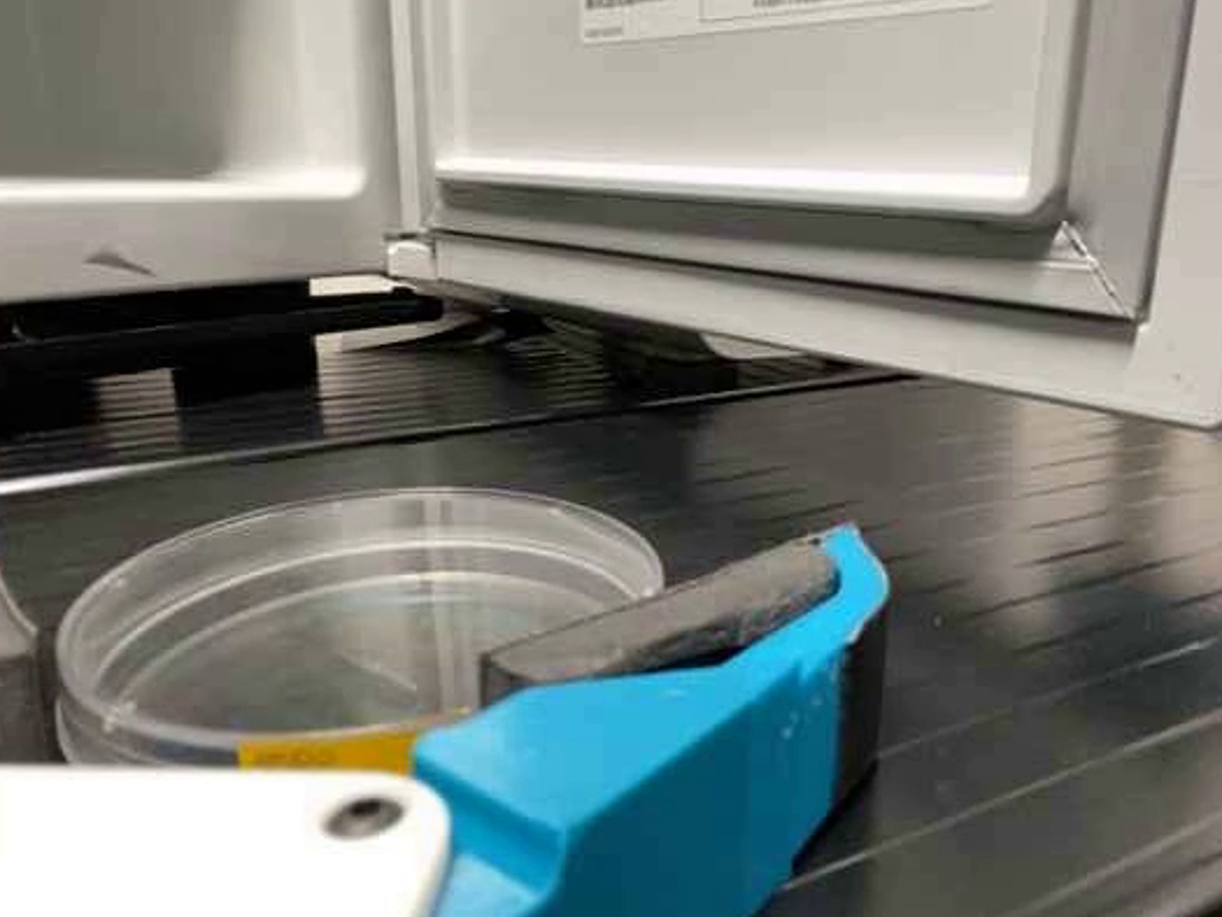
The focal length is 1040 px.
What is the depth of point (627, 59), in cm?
32.4
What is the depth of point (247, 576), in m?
0.19
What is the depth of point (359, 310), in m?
0.45
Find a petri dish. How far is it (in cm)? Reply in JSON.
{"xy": [324, 617], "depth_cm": 18.9}
